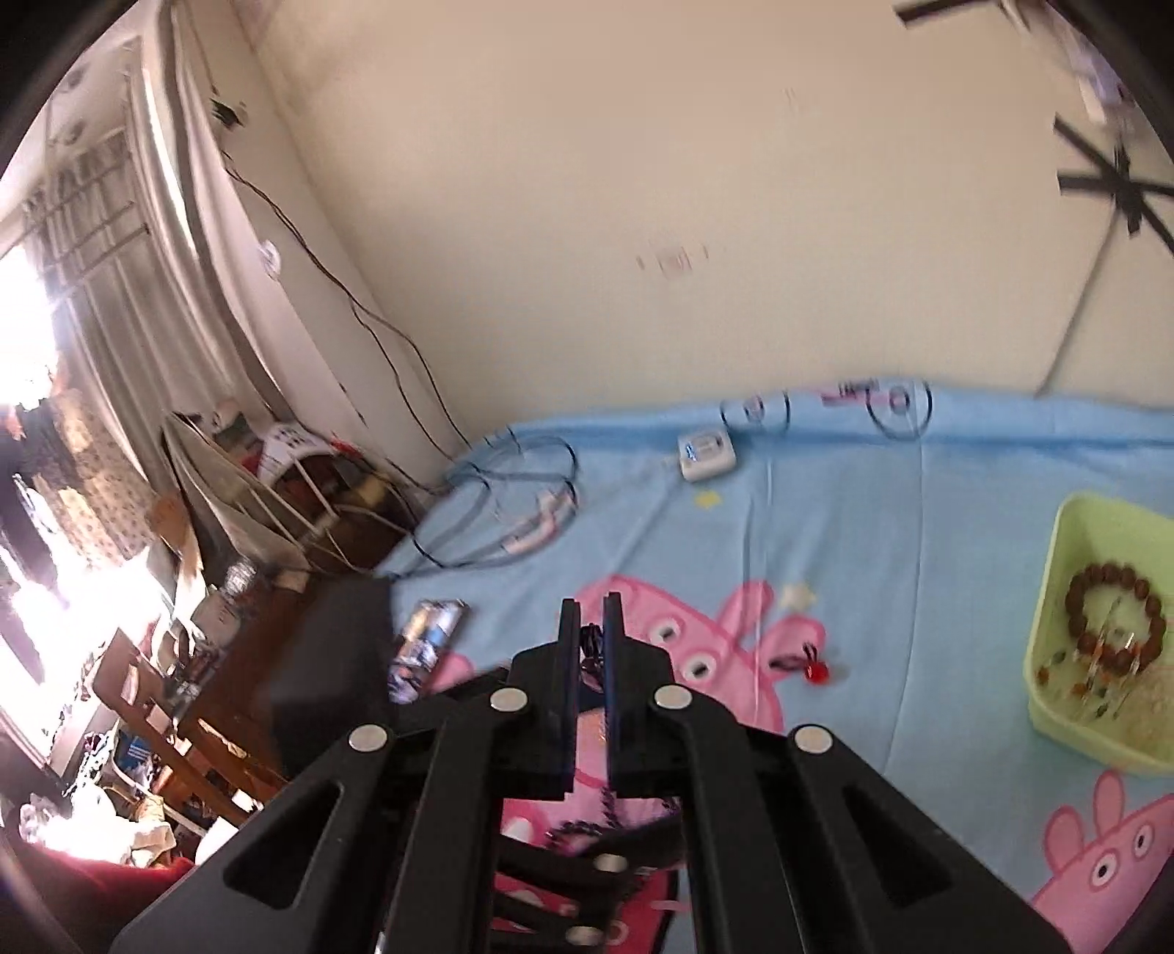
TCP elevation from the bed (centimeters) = 16.8
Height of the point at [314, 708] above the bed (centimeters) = 21.1
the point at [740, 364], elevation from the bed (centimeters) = 7.4
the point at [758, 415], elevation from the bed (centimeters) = 3.3
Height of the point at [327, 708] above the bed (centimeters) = 20.9
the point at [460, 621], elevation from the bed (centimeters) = 0.0
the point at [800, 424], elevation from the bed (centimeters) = 2.2
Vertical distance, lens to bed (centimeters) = 26.2
